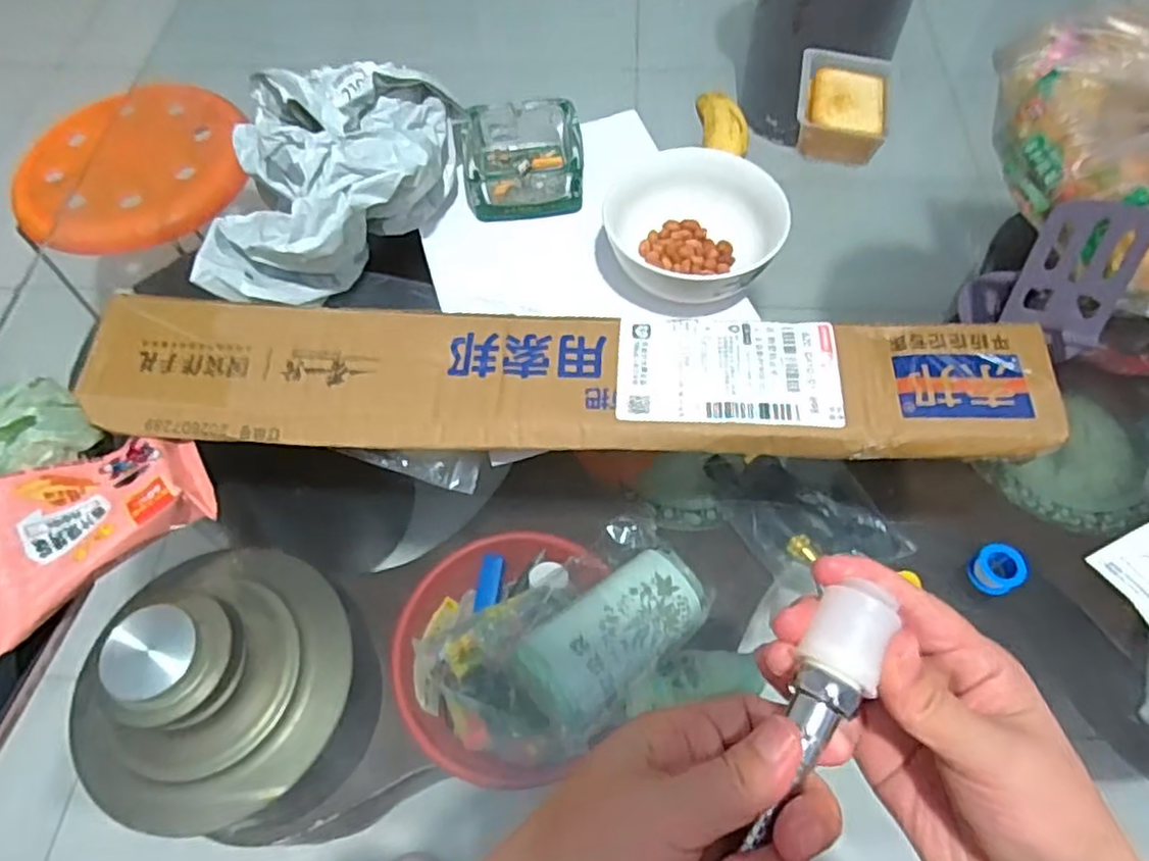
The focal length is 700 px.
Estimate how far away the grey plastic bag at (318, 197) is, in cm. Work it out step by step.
Edge pixels: (191, 281), (458, 106)
Physical size ~ 22.0 cm
Size in pixels = sqrt((458 - 191)**2 + (281 - 106)**2) = 319 px
Depth = focal length * physical size / size in pixels = 700 * 22.0 / 319 = 48.3 cm
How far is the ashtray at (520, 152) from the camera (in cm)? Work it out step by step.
Edge pixels: (460, 159), (583, 159)
Physical size ~ 9.9 cm
Size in pixels = 583 - 460 = 123 px
Depth = focal length * physical size / size in pixels = 700 * 9.9 / 123 = 56.3 cm
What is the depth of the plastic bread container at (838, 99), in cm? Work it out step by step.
Edge pixels: (845, 53), (845, 165)
Physical size ~ 9.1 cm
Size in pixels = 165 - 53 = 112 px
Depth = focal length * physical size / size in pixels = 700 * 9.1 / 112 = 56.9 cm
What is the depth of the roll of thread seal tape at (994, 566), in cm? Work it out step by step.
Edge pixels: (967, 569), (1030, 569)
Physical size ~ 3.5 cm
Size in pixels = 1030 - 967 = 63 px
Depth = focal length * physical size / size in pixels = 700 * 3.5 / 63 = 38.9 cm
